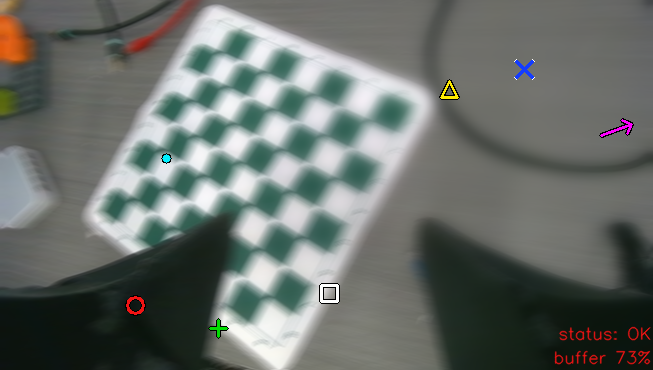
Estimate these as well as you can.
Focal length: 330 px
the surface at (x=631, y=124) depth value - 306 millimeters
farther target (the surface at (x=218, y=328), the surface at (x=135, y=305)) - the surface at (x=218, y=328)
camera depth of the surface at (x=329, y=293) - 347 millimeters
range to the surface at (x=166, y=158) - 424 millimeters
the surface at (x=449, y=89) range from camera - 352 millimeters
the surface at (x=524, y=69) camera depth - 337 millimeters
